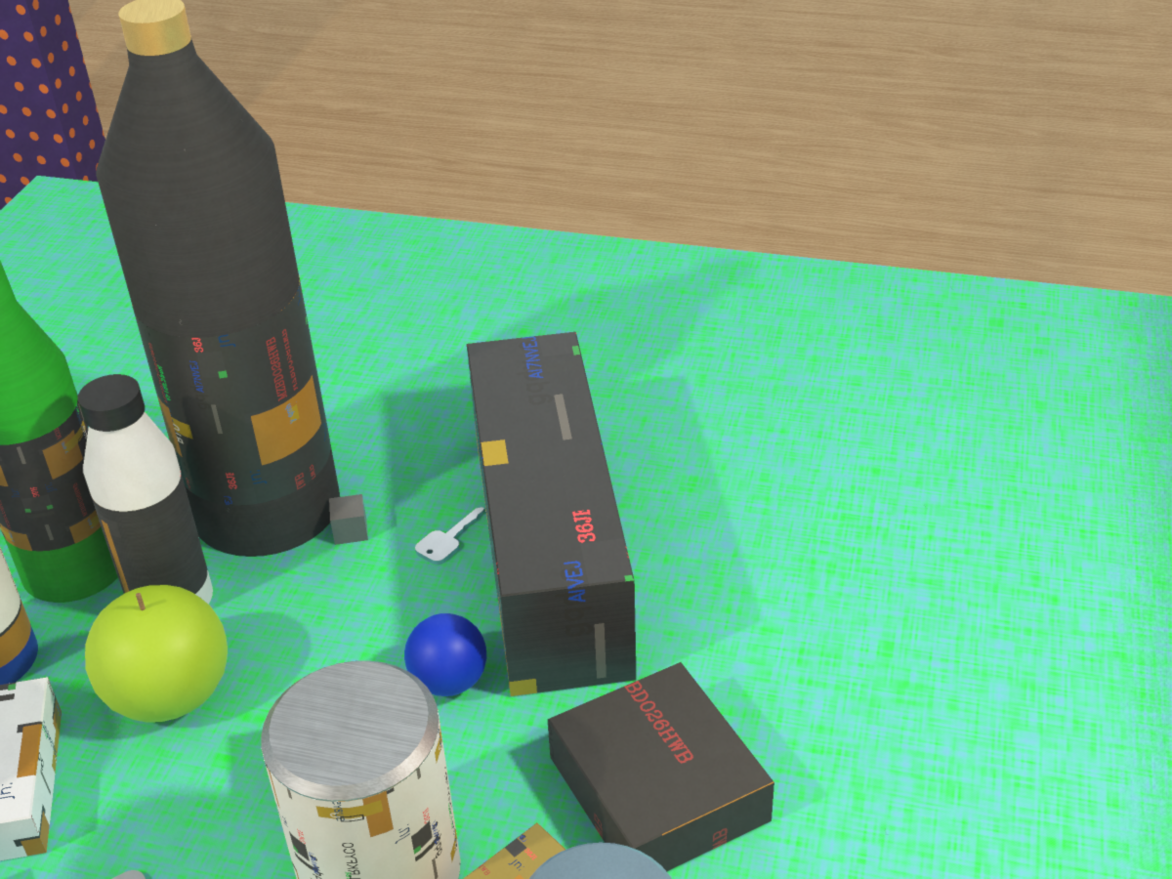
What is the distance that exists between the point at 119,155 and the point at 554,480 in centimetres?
27.0

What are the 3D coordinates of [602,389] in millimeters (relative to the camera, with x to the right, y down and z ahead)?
(10, -33, 967)

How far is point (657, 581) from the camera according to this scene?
83.0 cm

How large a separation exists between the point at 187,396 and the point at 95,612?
0.461 ft

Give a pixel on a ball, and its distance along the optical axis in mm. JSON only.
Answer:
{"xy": [445, 653], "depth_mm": 744}

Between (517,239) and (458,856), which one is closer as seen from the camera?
(458,856)

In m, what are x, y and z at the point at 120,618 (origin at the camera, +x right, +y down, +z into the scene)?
(-0.230, 0.088, 0.735)

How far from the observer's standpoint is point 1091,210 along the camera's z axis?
2328mm

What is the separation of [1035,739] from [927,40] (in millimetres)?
2303

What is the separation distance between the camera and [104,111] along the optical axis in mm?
2706

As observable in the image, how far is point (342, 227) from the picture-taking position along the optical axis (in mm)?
1133

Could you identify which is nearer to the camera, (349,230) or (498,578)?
(498,578)

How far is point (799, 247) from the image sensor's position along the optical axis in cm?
227.5

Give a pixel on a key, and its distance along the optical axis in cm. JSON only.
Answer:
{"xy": [443, 542], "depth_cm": 85.6}

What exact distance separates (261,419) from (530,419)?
0.15 metres

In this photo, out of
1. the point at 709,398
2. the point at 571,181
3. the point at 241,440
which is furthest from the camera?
the point at 571,181

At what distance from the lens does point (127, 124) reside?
707mm

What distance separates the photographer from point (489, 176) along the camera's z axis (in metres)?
2.48

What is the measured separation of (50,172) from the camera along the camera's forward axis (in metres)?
2.22
